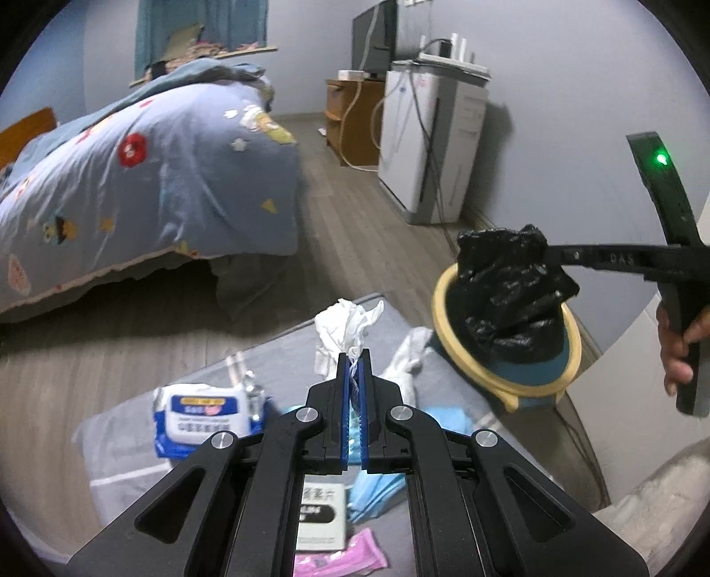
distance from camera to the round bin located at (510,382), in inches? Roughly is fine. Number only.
11
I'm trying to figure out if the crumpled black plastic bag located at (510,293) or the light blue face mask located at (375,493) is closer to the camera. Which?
light blue face mask
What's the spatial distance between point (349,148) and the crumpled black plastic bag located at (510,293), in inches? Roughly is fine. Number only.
54
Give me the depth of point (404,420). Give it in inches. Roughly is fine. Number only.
3
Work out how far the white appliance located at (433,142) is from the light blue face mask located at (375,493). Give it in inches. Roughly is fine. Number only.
36
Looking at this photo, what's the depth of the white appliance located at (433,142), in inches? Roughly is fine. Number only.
30
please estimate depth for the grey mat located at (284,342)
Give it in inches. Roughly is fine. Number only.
14
